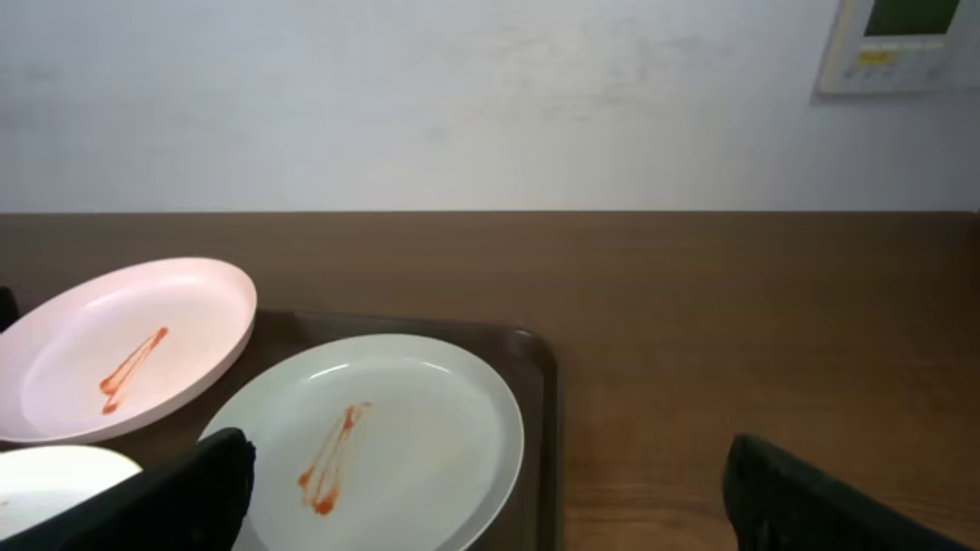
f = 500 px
the brown tray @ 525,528 sideways distance from gripper (millimeters; positive means left) = -21
gripper approach offset of the plate @ 378,420 (millimeters) = 181
end effector to the brown tray axial (millimeters) = 109
Gripper-view vertical move to the brown tray = down
